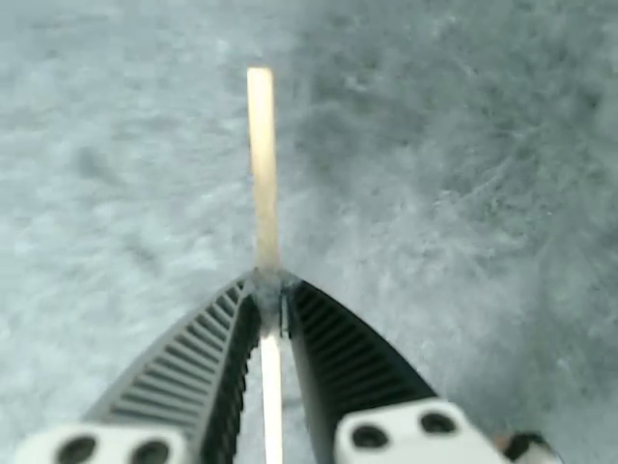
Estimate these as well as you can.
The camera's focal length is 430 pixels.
Between the surface at x=609, y=185 and the surface at x=554, y=410, the one closer to the camera is the surface at x=609, y=185.
Between the surface at x=435, y=298 and the surface at x=200, y=66, the one closer to the camera is the surface at x=200, y=66.
The actual distance between the surface at x=474, y=219 and the surface at x=200, y=66 is close to 11.3 cm.
From where the picture was taken, the surface at x=600, y=72 is about 14.5 cm away.
The estimated distance from the surface at x=435, y=298 to the surface at x=554, y=410 is 8.2 cm.
In this image, the depth of the surface at x=474, y=219 is roughly 16.5 cm.
The distance from the camera to the surface at x=507, y=102 is 15.0 cm.
